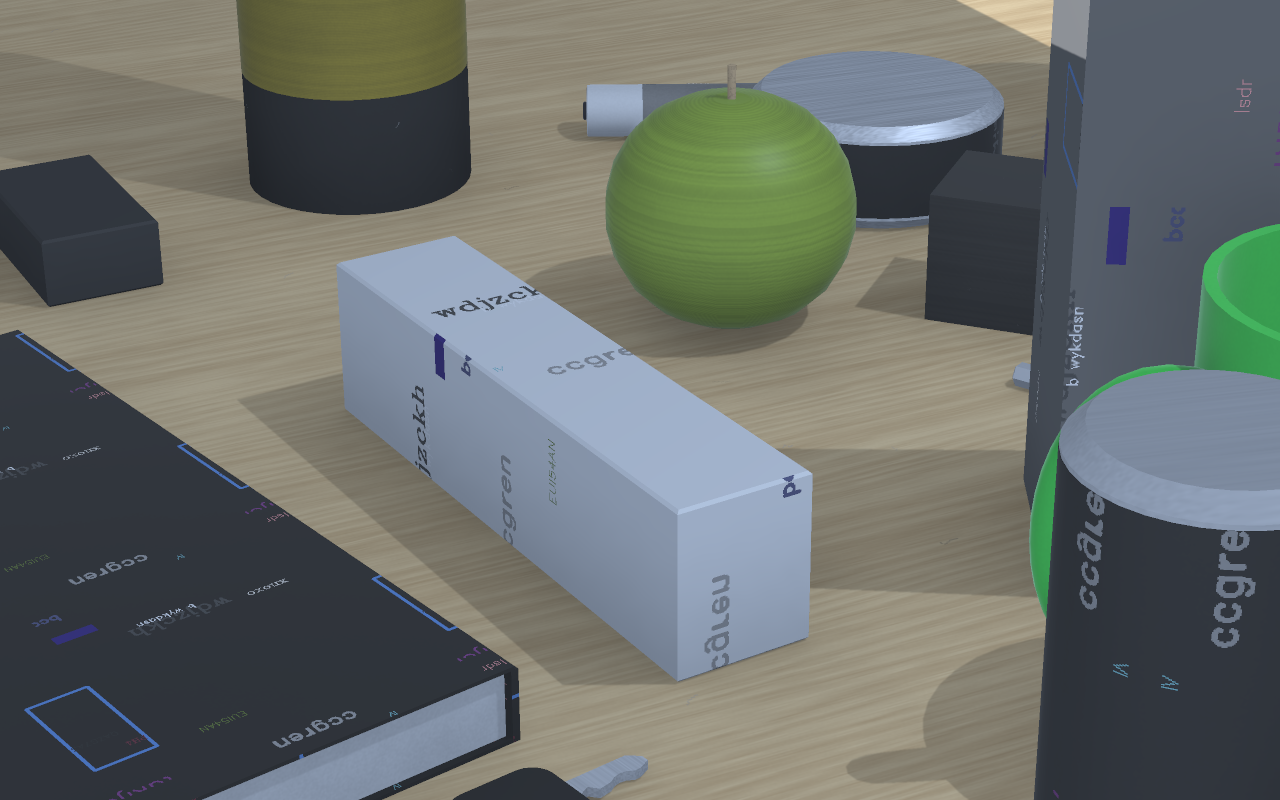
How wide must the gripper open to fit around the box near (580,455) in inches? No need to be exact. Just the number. 2
